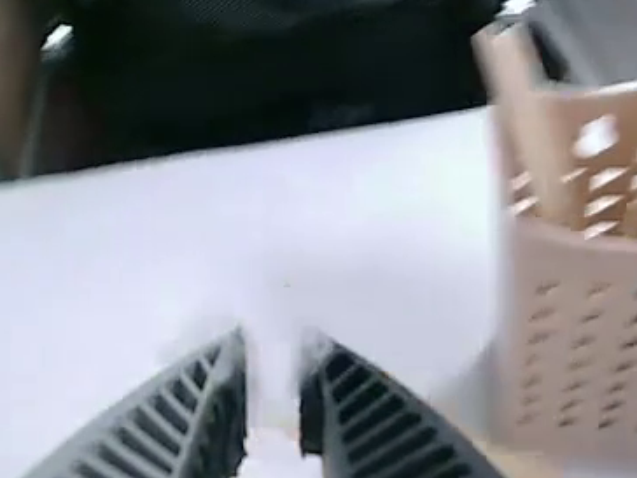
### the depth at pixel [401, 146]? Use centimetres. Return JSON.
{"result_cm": 51.2}

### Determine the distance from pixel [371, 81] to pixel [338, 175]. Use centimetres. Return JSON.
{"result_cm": 36.4}

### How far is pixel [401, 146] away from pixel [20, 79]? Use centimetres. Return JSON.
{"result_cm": 95.2}

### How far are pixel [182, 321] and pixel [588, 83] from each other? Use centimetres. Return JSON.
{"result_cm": 133.1}

